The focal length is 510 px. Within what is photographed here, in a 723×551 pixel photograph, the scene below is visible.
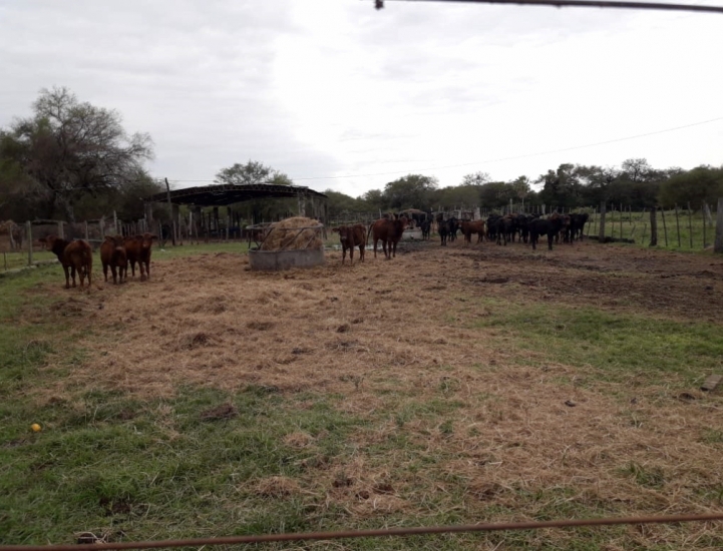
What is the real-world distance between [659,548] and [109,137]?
129 ft

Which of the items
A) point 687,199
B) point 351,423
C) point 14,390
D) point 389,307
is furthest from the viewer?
point 687,199

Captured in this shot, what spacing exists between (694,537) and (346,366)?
12.3 ft

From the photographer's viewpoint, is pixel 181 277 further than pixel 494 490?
Yes

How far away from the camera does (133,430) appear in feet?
14.4

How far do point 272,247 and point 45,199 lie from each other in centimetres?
2366

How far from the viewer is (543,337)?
705 cm

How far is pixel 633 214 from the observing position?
146 ft

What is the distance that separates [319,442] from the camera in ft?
13.4

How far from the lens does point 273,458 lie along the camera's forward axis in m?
3.84

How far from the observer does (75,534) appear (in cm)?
298

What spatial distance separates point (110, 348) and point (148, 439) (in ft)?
11.0

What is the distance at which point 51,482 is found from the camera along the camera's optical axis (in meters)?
3.62

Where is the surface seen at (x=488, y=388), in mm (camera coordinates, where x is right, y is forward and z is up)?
(1291, 5152, -1143)

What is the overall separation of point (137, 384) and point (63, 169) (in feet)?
110

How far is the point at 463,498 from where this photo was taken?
329 cm

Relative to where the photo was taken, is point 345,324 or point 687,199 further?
point 687,199

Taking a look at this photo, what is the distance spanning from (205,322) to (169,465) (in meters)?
4.59

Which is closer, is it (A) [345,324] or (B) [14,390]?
(B) [14,390]

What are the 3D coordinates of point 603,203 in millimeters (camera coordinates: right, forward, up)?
(10934, 23000, 3244)

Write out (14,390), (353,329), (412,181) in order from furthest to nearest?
(412,181) → (353,329) → (14,390)

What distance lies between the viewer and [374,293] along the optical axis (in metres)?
11.0

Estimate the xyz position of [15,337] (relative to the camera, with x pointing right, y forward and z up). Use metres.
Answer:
(-5.19, 7.63, -0.93)
